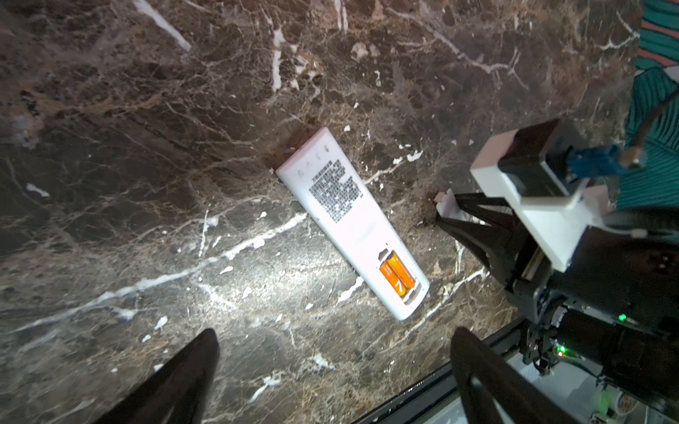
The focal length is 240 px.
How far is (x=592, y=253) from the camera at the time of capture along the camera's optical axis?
15.7 cm

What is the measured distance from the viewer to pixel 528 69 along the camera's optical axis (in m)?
0.300

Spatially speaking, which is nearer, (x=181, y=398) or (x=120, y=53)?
(x=181, y=398)

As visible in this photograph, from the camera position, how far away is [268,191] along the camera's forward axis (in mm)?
178

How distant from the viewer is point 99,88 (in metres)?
0.130

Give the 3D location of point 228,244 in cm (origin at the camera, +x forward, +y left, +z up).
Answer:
(17.0, 7.4, -2.7)

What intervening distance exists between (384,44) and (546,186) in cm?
15.8

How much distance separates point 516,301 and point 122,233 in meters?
0.281

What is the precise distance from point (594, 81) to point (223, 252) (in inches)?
22.89

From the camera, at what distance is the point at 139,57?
0.445 ft

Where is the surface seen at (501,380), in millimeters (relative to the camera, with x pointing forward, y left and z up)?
(69, -49, -48)

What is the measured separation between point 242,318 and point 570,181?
0.223m

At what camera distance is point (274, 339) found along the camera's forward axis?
0.640 ft

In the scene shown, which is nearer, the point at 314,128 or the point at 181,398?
the point at 181,398

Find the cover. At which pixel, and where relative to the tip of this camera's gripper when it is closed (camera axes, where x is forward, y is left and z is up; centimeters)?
[451,206], offset (16.2, -12.9, 4.9)

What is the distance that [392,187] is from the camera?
228mm

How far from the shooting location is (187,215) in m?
0.157

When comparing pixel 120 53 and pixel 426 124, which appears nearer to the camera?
pixel 120 53
